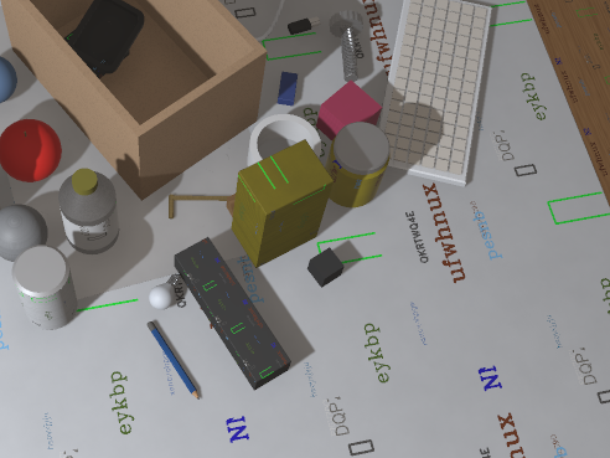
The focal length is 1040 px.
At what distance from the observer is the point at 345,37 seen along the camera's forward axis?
4.839ft

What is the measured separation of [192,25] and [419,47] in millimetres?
335

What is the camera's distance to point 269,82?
146.6cm

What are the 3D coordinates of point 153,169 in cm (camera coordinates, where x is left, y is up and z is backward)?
(19.3, 7.6, -131.4)

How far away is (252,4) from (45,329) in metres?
0.57

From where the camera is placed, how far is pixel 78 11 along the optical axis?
1.46 meters

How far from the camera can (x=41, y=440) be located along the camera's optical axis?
48.03 inches

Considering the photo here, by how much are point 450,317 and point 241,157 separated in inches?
13.80

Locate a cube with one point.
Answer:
(325, 267)

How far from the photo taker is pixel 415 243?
1387 mm

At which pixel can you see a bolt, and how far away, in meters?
[347,31], 1.478 meters

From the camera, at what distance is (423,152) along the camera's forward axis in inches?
56.34

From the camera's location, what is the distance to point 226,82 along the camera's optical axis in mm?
1269

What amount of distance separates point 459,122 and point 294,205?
344 mm

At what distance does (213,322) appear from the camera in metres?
1.29

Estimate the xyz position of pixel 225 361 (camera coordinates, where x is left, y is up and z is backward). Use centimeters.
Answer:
(9.9, -16.5, -128.8)

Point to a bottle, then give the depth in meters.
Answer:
(89, 211), 1.230 meters

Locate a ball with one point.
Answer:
(16,230)
